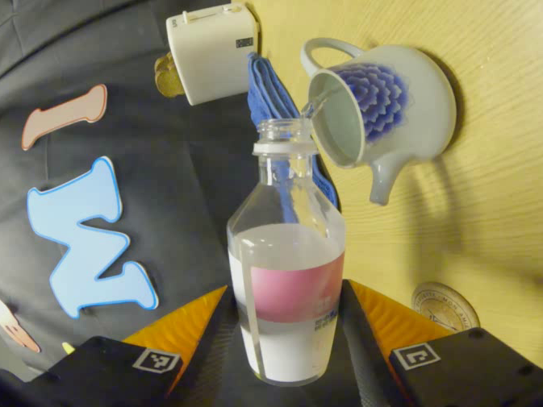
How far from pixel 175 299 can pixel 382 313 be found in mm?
481

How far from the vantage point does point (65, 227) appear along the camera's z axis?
469 millimetres

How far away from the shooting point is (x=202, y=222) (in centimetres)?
50.5

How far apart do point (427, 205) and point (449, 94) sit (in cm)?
10.4

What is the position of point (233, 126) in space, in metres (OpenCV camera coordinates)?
(-0.086, -0.194, 0.546)

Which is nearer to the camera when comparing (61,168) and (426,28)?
(426,28)

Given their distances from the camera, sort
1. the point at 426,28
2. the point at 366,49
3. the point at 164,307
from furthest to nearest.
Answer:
the point at 164,307 → the point at 366,49 → the point at 426,28

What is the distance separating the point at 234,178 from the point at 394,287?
381mm

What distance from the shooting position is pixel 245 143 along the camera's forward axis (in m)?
0.54

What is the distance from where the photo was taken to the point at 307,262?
9.9cm

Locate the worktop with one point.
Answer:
[537,124]

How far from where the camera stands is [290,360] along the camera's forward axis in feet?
0.38

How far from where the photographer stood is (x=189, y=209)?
506mm

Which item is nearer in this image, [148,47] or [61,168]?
[61,168]

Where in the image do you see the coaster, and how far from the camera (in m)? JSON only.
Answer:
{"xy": [446, 303], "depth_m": 0.170}

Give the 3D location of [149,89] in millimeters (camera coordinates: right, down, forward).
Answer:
(-320, -326, 551)

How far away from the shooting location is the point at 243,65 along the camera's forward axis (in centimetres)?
43.7

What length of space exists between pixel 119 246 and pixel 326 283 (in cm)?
50.8

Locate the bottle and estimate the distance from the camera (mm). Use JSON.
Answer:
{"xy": [287, 261], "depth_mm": 99}

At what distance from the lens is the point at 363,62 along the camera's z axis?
4.46 inches

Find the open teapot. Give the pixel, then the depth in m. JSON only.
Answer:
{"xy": [380, 108], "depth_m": 0.104}
